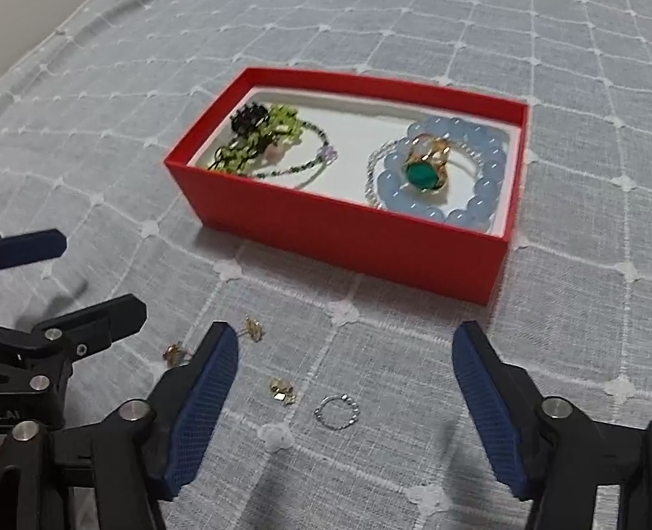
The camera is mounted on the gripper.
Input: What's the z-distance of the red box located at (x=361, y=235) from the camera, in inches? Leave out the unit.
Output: 7.1
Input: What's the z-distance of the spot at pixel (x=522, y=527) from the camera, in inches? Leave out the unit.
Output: 4.9
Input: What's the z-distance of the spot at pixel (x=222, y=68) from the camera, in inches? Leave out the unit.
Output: 14.4
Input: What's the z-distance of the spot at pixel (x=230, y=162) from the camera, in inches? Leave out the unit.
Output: 8.3
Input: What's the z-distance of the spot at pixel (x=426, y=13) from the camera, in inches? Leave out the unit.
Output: 14.7
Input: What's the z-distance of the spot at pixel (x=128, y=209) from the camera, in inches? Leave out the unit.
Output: 10.6
